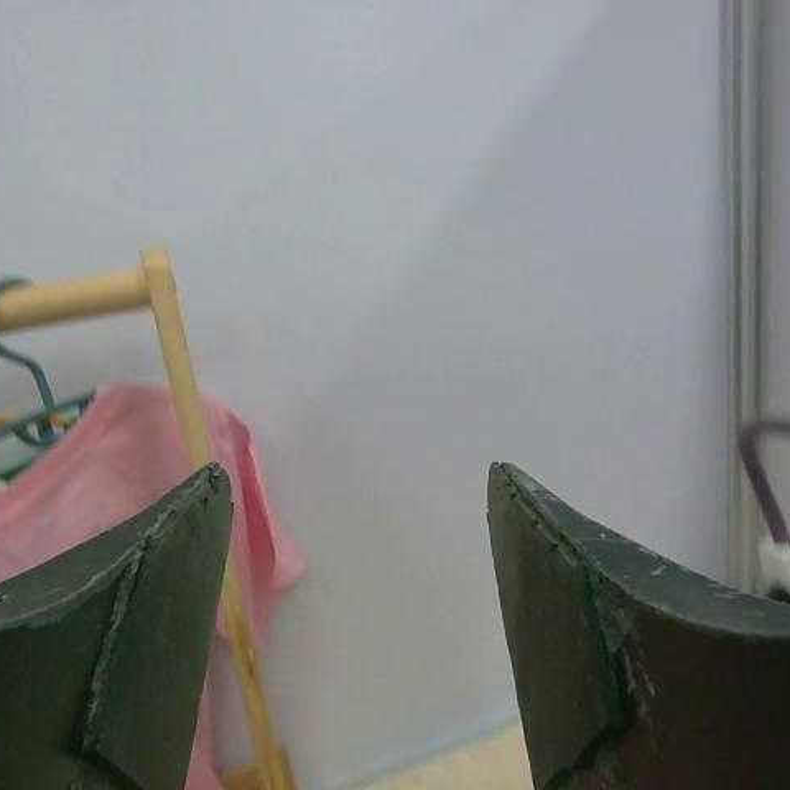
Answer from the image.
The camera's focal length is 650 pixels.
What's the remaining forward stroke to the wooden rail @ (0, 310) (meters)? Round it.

0.22 meters

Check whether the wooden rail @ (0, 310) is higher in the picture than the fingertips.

yes

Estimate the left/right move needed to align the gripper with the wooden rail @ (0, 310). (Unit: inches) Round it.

left: 9 inches

